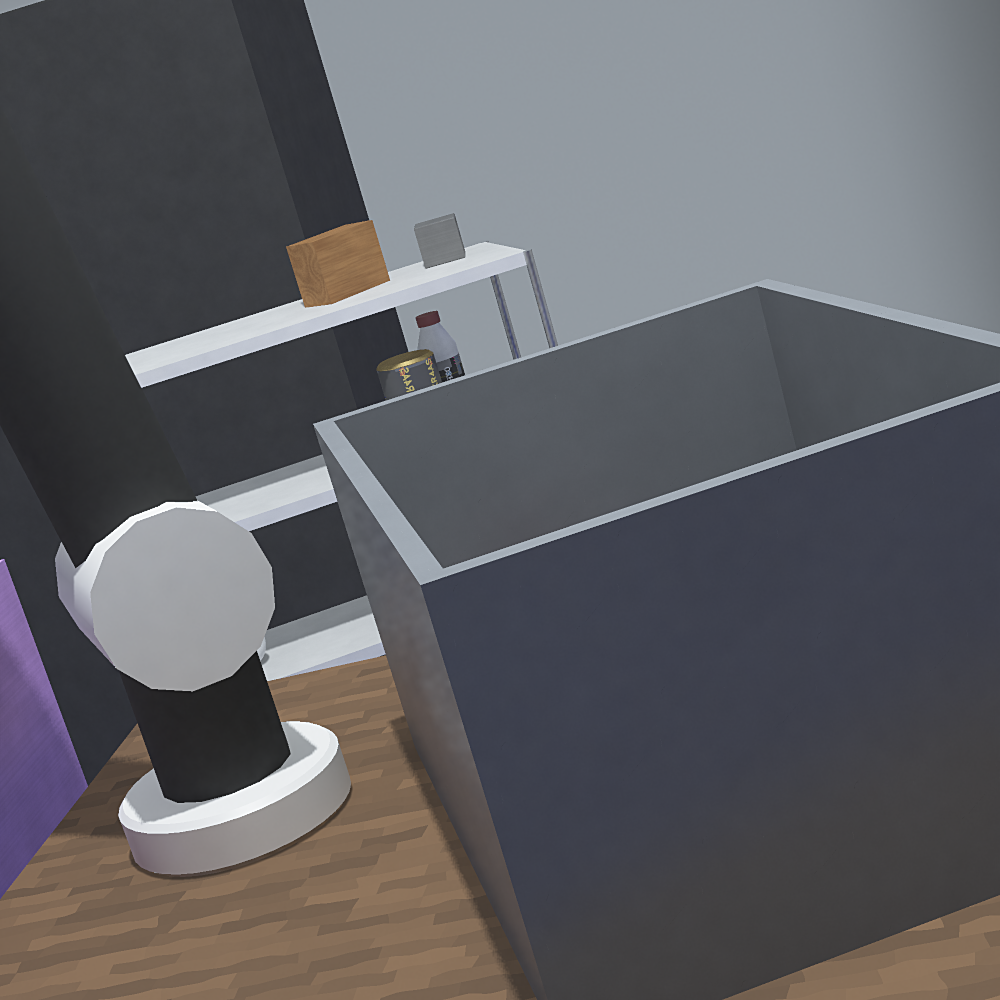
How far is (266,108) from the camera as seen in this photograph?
288.8 centimetres

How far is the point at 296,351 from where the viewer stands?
2990mm

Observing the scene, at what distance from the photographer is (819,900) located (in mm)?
778

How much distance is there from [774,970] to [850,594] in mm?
169

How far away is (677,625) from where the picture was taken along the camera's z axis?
739mm

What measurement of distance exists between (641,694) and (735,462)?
0.43 metres

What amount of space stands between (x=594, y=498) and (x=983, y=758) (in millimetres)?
397

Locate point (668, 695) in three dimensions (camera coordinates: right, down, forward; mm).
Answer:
(70, 81, 745)

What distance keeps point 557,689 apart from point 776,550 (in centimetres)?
10.7

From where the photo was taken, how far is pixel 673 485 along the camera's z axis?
44.87 inches

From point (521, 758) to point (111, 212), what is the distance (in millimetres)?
2388

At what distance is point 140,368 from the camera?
2123mm

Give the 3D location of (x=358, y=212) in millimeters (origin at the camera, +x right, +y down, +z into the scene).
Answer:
(-260, -529, 3317)

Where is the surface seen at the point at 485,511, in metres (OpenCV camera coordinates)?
(-0.009, 0.007, 1.118)

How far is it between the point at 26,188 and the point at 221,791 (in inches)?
14.34

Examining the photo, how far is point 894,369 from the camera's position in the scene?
3.108 ft

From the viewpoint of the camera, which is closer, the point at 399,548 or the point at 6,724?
the point at 399,548

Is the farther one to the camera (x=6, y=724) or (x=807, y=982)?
(x=6, y=724)

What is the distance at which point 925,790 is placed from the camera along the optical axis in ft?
2.55

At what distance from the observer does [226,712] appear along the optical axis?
105.9cm
